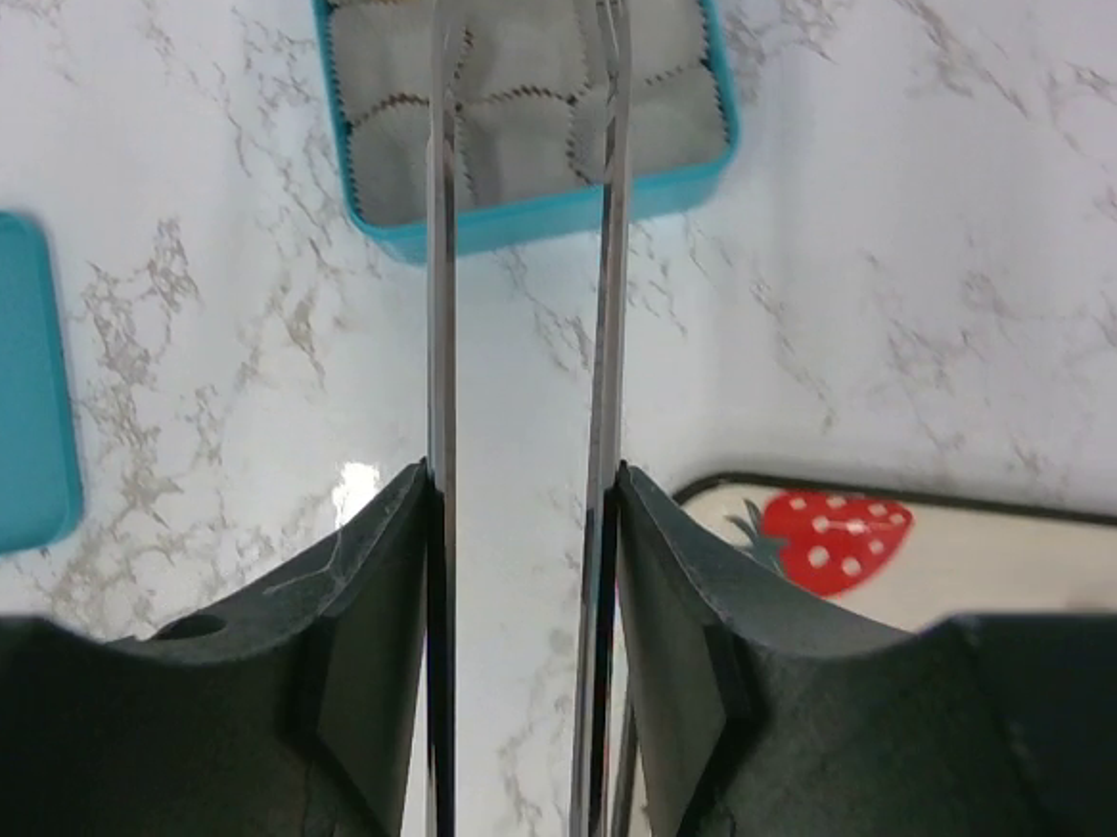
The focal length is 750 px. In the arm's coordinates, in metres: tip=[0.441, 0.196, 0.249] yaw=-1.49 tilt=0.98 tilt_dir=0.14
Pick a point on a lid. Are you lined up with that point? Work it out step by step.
Lid: pixel (0, 462)
Going straight down, the gripper lands at: (560, 470)
Error right in the picture ≈ -0.304 m
Error up in the picture ≈ 0.004 m
Picture right, in the arm's axes = (cos(yaw), sin(yaw)) = (cos(-1.49), sin(-1.49)) = (0.081, -0.997)
Picture up, in the arm's axes = (-sin(yaw), cos(yaw)) = (0.997, 0.081)
Move = error right × picture right + error up × picture up = -0.304 × (0.081, -0.997) + 0.004 × (0.997, 0.081) = (-0.021, 0.303) m
Goal = tip + move = (0.441, 0.196) + (-0.021, 0.303) = (0.420, 0.499) m
Length of the move = √((-0.021)² + 0.303²) = 0.304 m
Lined up (within 0.02 m)? 0.304 ≥ 0.02, so no
